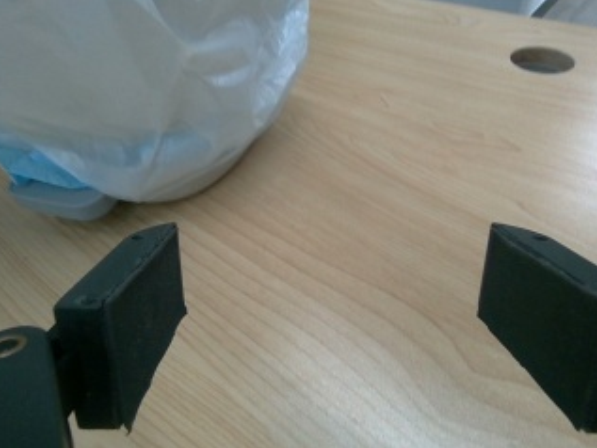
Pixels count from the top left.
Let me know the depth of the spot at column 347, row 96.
33.1 cm
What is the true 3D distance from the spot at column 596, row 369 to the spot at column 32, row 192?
27.0 cm
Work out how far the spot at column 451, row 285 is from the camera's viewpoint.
20.5 cm
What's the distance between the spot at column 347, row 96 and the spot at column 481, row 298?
25.8 cm
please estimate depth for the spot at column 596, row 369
6.8 cm
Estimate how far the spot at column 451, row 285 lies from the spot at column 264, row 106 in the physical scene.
14.0 cm
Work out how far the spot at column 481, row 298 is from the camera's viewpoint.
10.3 cm
